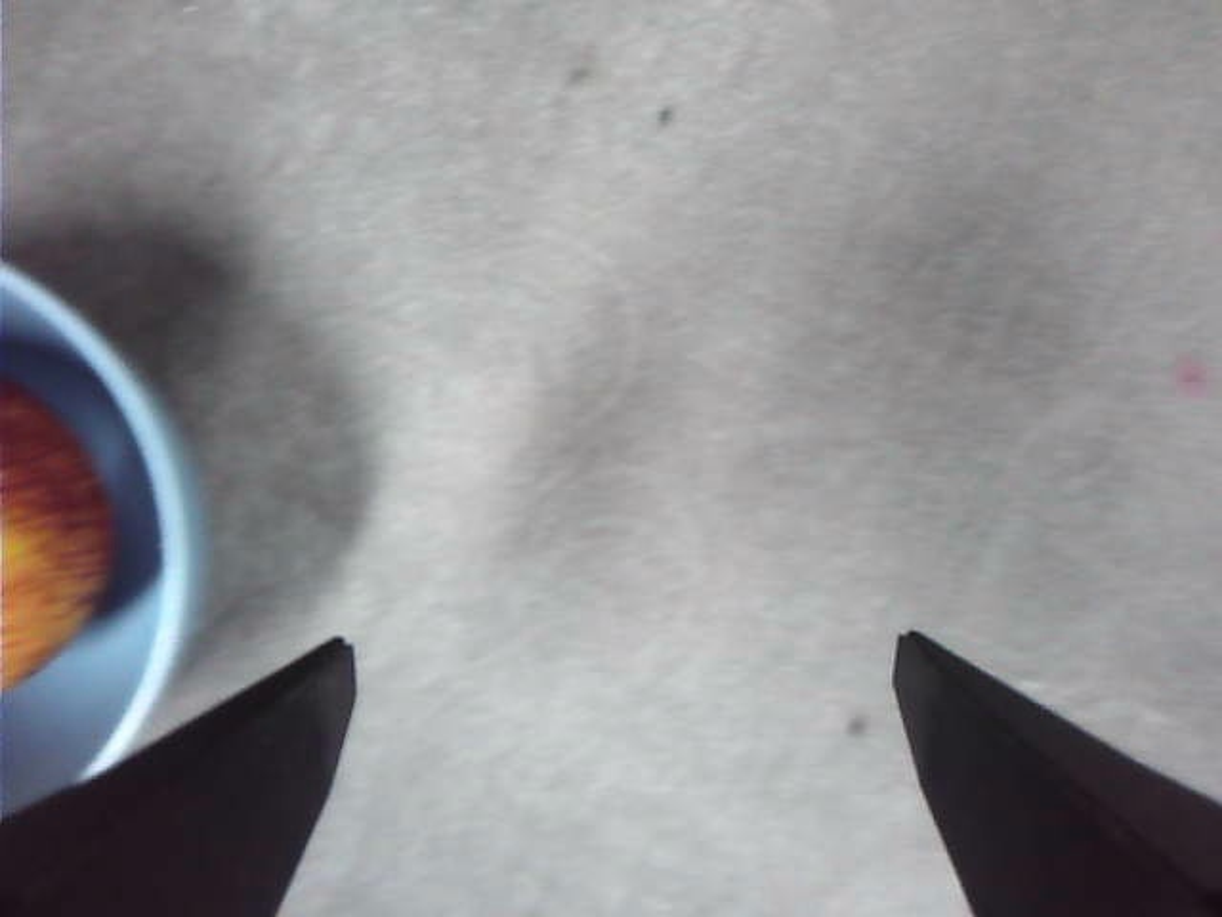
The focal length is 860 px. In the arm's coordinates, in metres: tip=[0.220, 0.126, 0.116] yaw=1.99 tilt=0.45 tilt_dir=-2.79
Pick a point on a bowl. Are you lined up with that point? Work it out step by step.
Bowl: at (73, 717)
Spot straight below the gripper: (614, 601)
Error right in the image ≈ -0.110 m
Error up in the image ≈ -0.020 m
Image right, in the arm's axes = (cos(yaw), sin(yaw)) = (cos(1.99), sin(1.99)) = (-0.407, 0.913)
Image up, in the arm's axes = (-sin(yaw), cos(yaw)) = (-0.913, -0.407)
Move = error right × image right + error up × image up = -0.110 × (-0.407, 0.913) + (-0.020) × (-0.913, -0.407) = (0.063, -0.092) m
New position = tip + move = (0.220, 0.126) + (0.063, -0.092) = (0.283, 0.034) m
Length of the move = √(0.063² + (-0.092)²) = 0.112 m
Lined up (within 0.02 m)? 0.112 ≥ 0.02, so no
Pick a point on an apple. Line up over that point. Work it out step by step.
Apple: at (58, 530)
Spot straight below the gripper: (614, 601)
Error right in the image ≈ -0.108 m
Error up in the image ≈ 0.018 m
Image right, in the arm's axes = (cos(yaw), sin(yaw)) = (cos(1.99), sin(1.99)) = (-0.407, 0.913)
Image up, in the arm's axes = (-sin(yaw), cos(yaw)) = (-0.913, -0.407)
Move = error right × image right + error up × image up = -0.108 × (-0.407, 0.913) + 0.018 × (-0.913, -0.407) = (0.028, -0.106) m
New position = tip + move = (0.220, 0.126) + (0.028, -0.106) = (0.248, 0.020) m
Length of the move = √(0.028² + (-0.106)²) = 0.110 m
Lined up before moving (within 0.02 m)? 0.110 ≥ 0.02, so no
